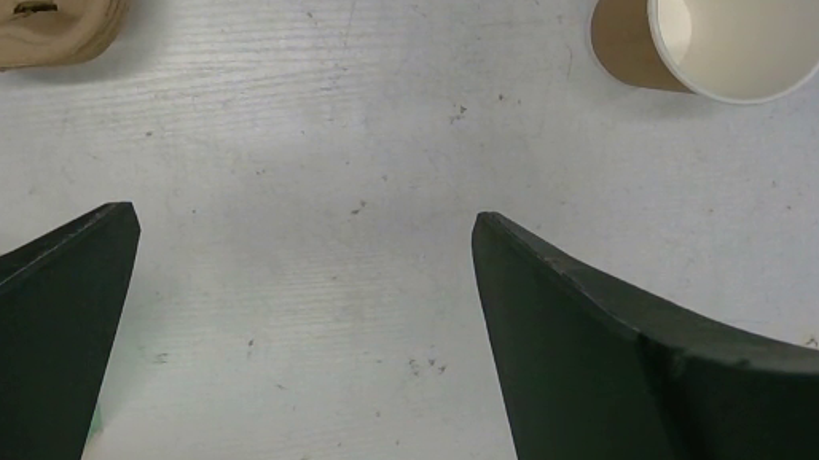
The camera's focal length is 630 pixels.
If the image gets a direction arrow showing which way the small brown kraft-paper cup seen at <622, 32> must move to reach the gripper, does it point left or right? Left
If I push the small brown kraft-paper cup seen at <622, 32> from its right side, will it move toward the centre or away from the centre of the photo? Toward the centre
